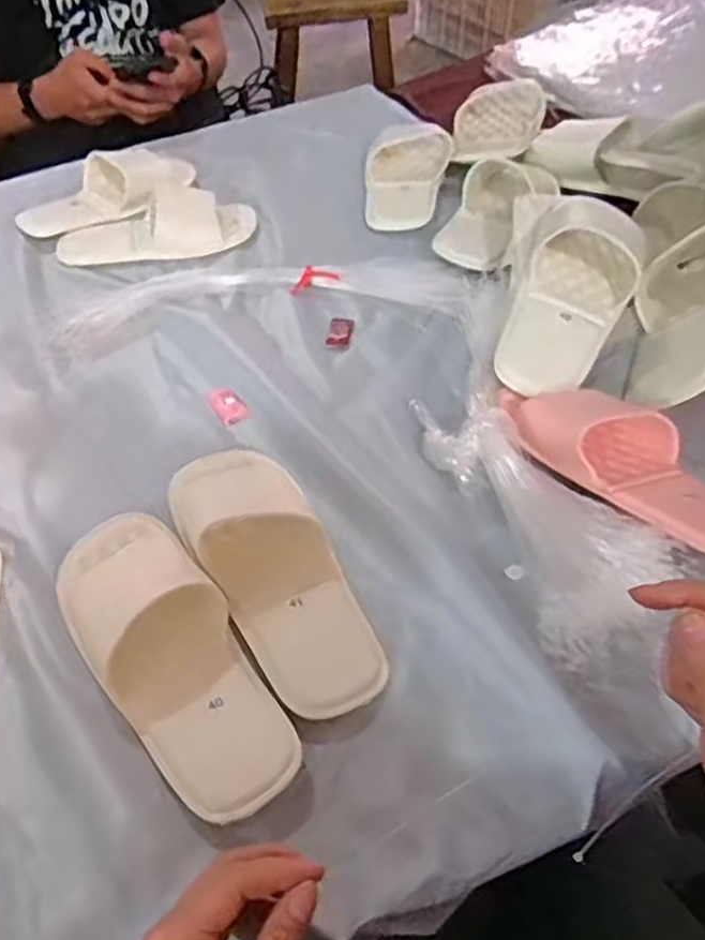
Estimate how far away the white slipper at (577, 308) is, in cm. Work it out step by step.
Opposite edges: (611, 204), (517, 394)
True size parallel to the image plane ≈ 19.6 cm
Apparent size = sqrt((611 - 517)^2 + (394 - 204)^2) = 212 px
Focal length ≈ 700 px
Depth = focal length * true size / apparent size = 700 * 19.6 / 212 = 64.7 cm
